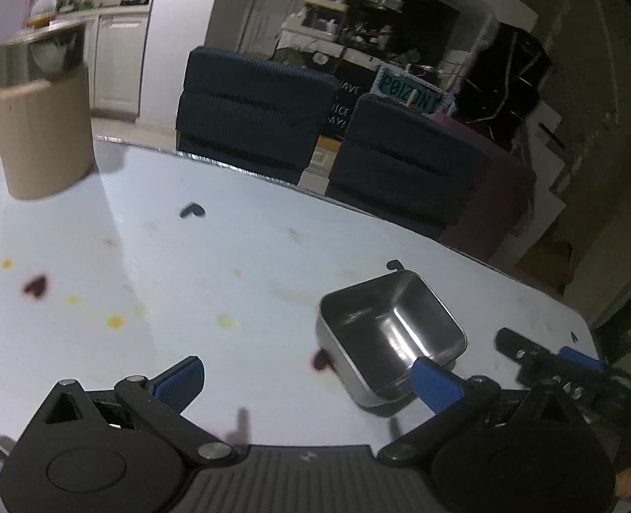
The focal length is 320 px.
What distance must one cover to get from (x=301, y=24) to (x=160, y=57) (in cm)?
90.3

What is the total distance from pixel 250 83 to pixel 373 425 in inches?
28.50

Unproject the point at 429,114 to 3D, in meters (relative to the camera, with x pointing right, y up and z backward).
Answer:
(0.661, 0.843, -1.623)

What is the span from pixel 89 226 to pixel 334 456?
13.76 inches

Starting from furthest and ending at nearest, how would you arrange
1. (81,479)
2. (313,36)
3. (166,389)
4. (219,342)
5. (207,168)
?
(313,36) > (207,168) > (219,342) > (166,389) > (81,479)

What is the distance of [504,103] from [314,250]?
1727mm

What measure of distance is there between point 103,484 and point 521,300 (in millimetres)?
566

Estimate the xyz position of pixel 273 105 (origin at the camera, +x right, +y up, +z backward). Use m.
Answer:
(-0.097, 0.361, -0.685)

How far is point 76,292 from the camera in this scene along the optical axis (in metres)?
0.227

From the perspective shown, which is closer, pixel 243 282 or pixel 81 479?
pixel 81 479

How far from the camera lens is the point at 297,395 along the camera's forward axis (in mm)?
235

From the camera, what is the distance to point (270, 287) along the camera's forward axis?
306 millimetres

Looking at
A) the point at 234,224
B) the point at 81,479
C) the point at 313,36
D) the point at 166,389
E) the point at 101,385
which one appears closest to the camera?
the point at 81,479

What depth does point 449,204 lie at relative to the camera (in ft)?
2.589

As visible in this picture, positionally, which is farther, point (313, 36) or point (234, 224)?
point (313, 36)

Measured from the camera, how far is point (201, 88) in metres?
0.674

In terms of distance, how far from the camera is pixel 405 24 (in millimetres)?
1516

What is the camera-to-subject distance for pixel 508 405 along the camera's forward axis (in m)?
0.078

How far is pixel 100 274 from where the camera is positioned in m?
0.249

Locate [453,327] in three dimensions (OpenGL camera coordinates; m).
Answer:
(0.136, -0.067, -0.282)

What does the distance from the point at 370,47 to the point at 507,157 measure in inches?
39.39

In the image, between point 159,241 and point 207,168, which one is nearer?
point 159,241

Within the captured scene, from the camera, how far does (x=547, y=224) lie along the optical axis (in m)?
1.883
